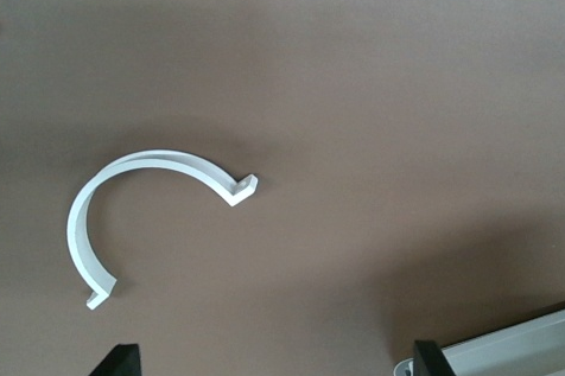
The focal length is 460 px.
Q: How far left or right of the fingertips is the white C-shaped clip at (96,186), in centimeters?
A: 16.7 left
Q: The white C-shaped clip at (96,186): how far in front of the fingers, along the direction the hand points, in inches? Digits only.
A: 8.8
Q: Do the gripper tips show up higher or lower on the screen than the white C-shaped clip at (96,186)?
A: lower
